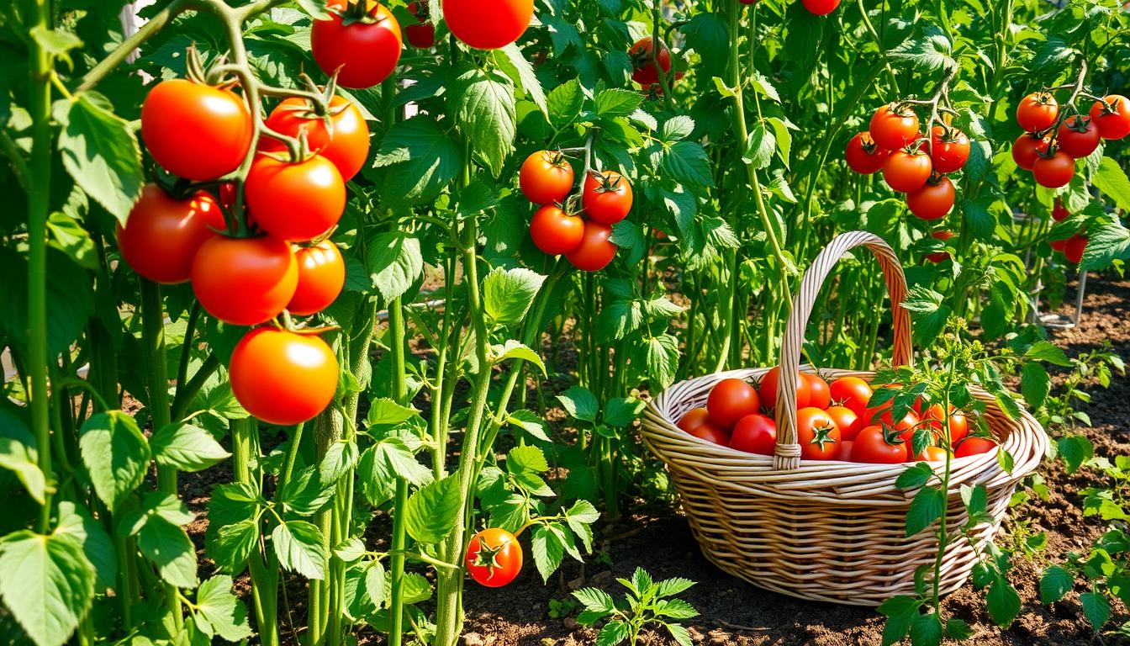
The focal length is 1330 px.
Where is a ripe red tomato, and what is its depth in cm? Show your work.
Position in the image: (196, 129)
Edges: (141, 105), (246, 151)
Size in the image = √((246 - 141)² + (151 - 105)²) = 115 px
Actual size ≈ 7.3 cm
Distance from the camera = focal length × actual size / size in the image = 1330 × 7.3 / 115 = 84.4 cm
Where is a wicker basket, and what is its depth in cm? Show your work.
Position in the image: (826, 497)
Edges: (646, 442), (1009, 497)
Size in the image = √((1009 - 646)² + (497 - 442)²) = 367 px
Actual size ≈ 38.7 cm
Distance from the camera = focal length × actual size / size in the image = 1330 × 38.7 / 367 = 140.2 cm
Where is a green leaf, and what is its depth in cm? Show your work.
Position in the image: (99, 151)
Edges: (74, 97), (129, 212)
Size in the image = √((129 - 74)² + (212 - 97)²) = 127 px
Actual size ≈ 8.1 cm
Distance from the camera = focal length × actual size / size in the image = 1330 × 8.1 / 127 = 84.8 cm
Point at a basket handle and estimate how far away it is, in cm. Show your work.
Position in the image: (800, 324)
Edges: (773, 466), (879, 238)
Size in the image = √((879 - 773)² + (466 - 238)²) = 251 px
Actual size ≈ 26.4 cm
Distance from the camera = focal length × actual size / size in the image = 1330 × 26.4 / 251 = 139.9 cm
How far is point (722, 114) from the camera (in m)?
1.559
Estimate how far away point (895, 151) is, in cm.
152.9
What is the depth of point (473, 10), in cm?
99.4
